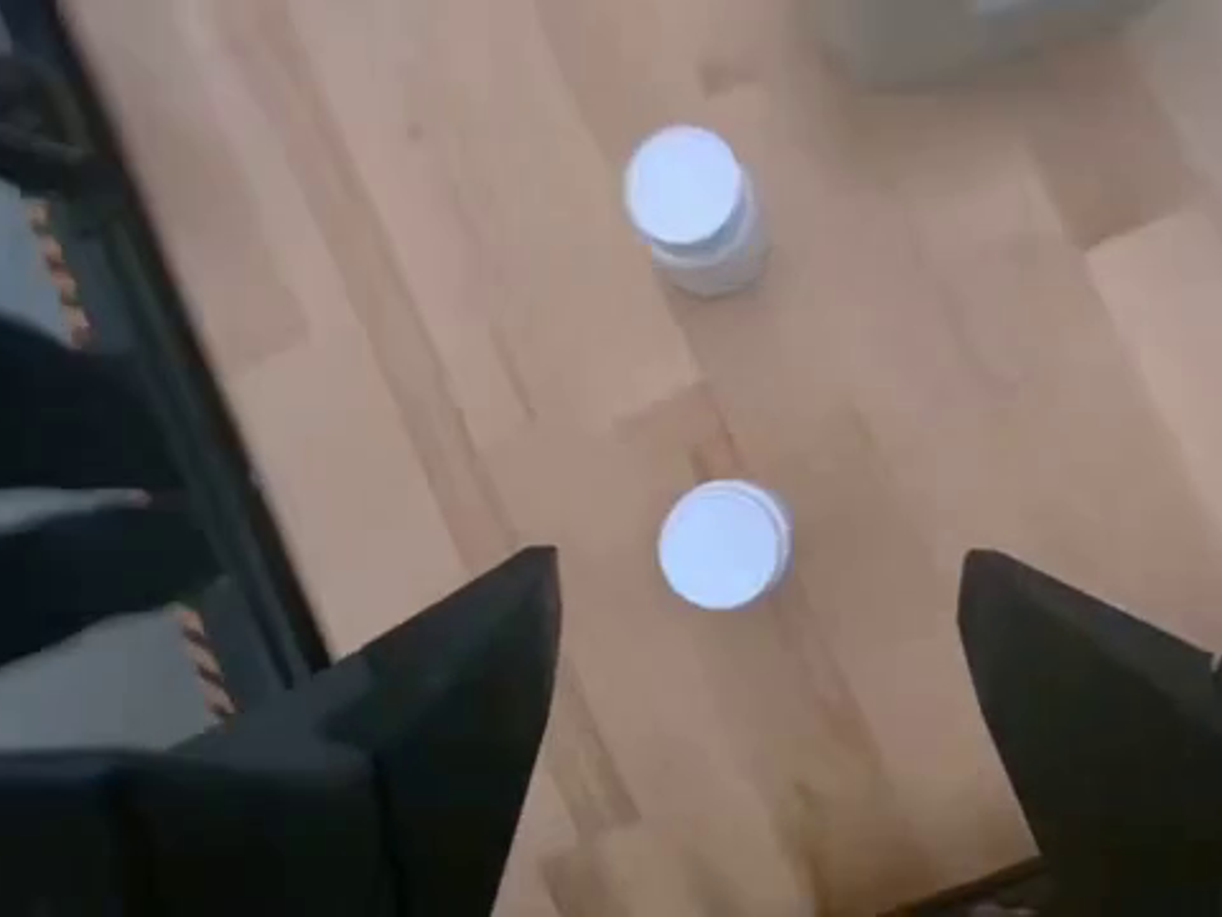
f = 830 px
### In a top-to-bottom list of what's in the photo, would the bottle at (688, 189) be placed ahead of the white cap at (724, 536)?
yes

### If the photo is trimmed a little at a time from the bottom, which of the white cap at (724, 536) or the bottle at (688, 189) gets cut off first?
the white cap

